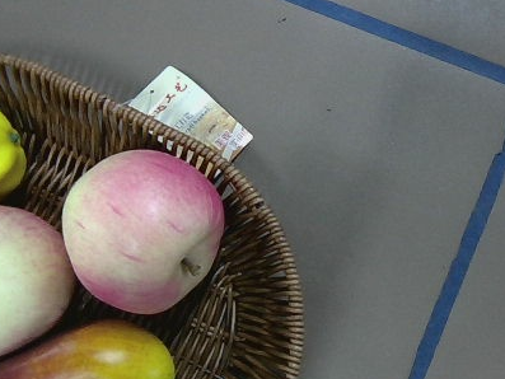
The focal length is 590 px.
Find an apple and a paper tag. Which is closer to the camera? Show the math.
Apple: pixel (144, 214), depth ~ 27.4 cm
Paper tag: pixel (172, 99), depth ~ 36.1 cm
Compare the depths: 27.4 < 36.1
Closer to the camera: apple
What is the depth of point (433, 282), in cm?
35.1
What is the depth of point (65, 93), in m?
0.328
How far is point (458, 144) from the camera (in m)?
0.358
